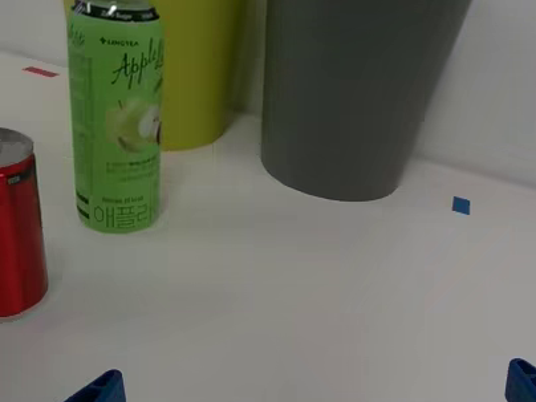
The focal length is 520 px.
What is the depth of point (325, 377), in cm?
32.1
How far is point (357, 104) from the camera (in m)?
0.47
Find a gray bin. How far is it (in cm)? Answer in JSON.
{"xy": [352, 61], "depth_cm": 44.2}
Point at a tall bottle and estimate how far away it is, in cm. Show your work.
Location: (116, 47)
Edges: (70, 82), (161, 82)
Apparent size = 161 - 70 = 91 px
True size ≈ 5.9 cm
Distance from the camera = focal length * true size / apparent size = 520 * 5.9 / 91 = 33.7 cm
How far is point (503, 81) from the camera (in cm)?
59.6
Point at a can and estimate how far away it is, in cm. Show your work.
Location: (23, 264)
Edges: (23, 135), (23, 311)
Apparent size = 311 - 135 = 176 px
True size ≈ 10.6 cm
Distance from the camera = focal length * true size / apparent size = 520 * 10.6 / 176 = 31.3 cm
